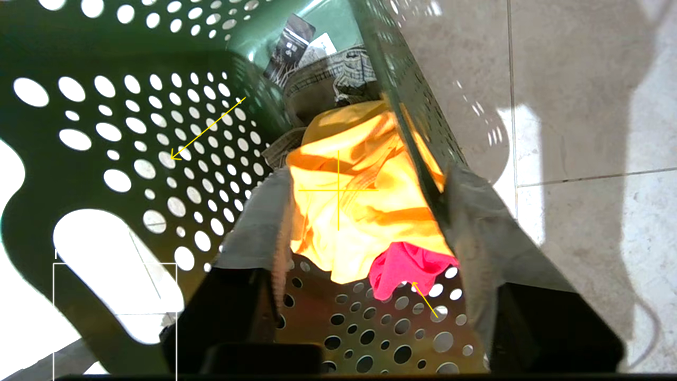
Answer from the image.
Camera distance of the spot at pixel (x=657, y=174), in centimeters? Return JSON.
{"value_cm": 43.7}
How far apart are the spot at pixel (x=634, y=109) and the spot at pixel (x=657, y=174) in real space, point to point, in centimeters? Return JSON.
{"value_cm": 9.5}
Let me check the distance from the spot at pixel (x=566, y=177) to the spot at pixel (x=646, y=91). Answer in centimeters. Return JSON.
{"value_cm": 13.0}
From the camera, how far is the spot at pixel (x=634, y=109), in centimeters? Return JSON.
{"value_cm": 41.6}
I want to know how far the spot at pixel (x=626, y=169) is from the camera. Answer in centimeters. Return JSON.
{"value_cm": 44.2}
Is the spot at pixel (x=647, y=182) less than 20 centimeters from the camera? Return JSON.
{"value": false}
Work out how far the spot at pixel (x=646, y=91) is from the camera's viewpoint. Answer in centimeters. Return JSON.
{"value_cm": 40.7}
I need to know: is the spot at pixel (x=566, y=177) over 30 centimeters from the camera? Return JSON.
{"value": true}
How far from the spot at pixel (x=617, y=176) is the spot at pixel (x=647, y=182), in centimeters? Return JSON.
{"value_cm": 3.6}
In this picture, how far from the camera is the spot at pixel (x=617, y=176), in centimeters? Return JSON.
{"value_cm": 44.7}
